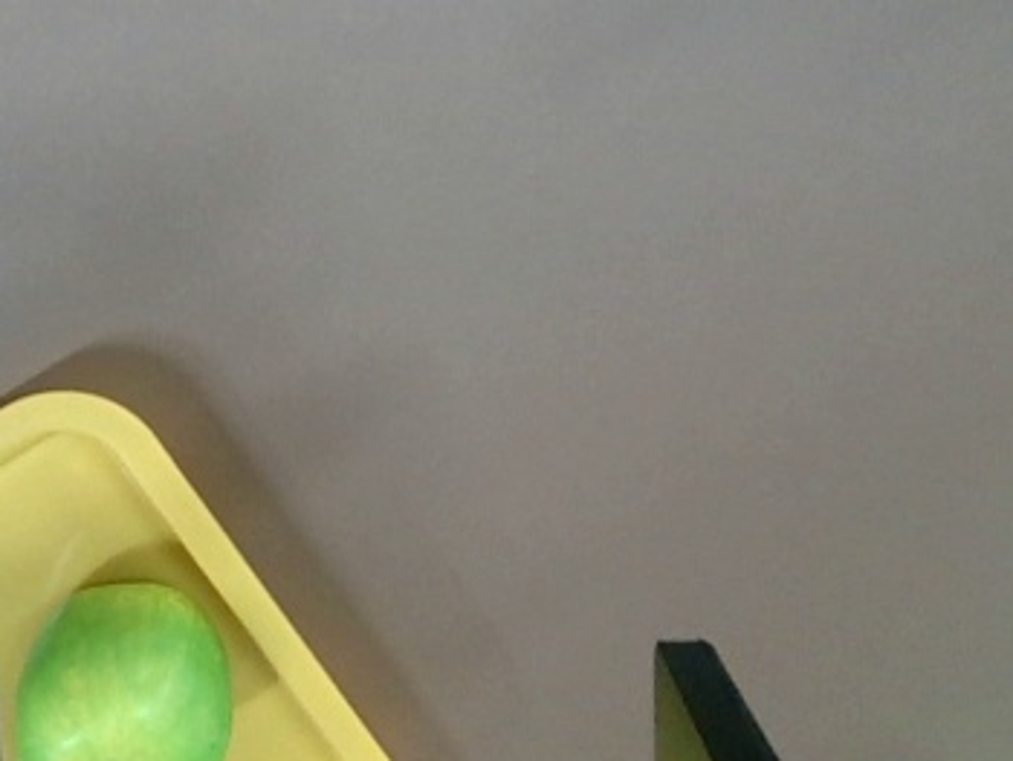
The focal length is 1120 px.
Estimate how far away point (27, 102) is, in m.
0.386
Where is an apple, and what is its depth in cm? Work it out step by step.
Position in the image: (125, 681)
Opposite edges: (18, 707), (232, 707)
Span in the image = 232 - 18 = 214 px
Real span ≈ 7.2 cm
Distance from the camera = focal length · real span / span in the image = 1120 · 7.2 / 214 = 37.7 cm
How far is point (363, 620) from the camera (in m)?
0.453
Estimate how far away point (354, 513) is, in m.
0.441
